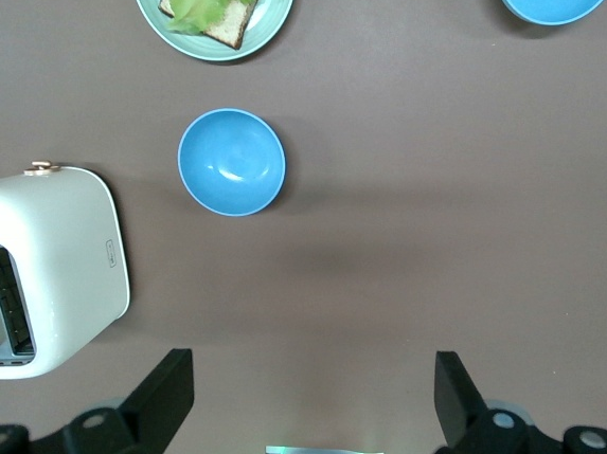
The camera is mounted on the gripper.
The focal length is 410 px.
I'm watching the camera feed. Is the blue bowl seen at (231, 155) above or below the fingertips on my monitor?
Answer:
Above.
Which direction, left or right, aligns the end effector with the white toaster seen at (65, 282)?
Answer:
Left.
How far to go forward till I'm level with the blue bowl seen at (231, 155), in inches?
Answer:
15.8 inches.
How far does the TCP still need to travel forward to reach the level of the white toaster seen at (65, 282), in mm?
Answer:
295 millimeters.
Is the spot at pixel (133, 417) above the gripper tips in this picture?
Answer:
No.
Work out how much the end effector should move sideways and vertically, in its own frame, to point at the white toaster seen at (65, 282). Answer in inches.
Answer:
12.0 inches left / 2.1 inches down.
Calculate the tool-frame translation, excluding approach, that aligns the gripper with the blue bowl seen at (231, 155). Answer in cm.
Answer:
14.0 centimeters left / 9.4 centimeters up.
